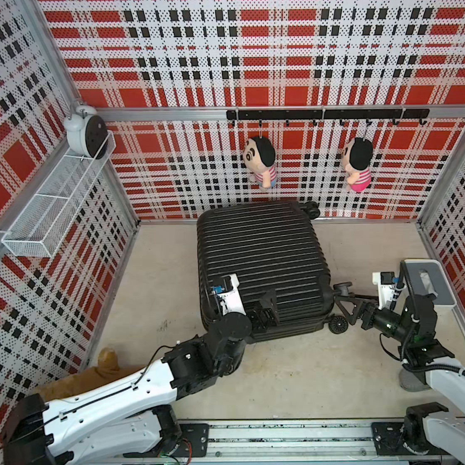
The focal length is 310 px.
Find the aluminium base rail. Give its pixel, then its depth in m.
(192, 451), 0.730 m
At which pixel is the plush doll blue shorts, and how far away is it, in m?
(260, 153), 0.930 m
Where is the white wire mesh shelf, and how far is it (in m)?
(39, 231), 0.697 m
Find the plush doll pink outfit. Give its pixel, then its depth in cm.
(358, 154), 95.7 cm
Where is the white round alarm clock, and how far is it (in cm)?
(87, 134), 79.1 cm
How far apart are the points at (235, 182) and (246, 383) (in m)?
0.70
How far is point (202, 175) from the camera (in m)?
1.13
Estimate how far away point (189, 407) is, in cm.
80.7
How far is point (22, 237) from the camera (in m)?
0.67
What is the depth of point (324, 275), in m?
0.82
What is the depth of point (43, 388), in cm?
73.2
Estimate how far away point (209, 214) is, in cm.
95.3
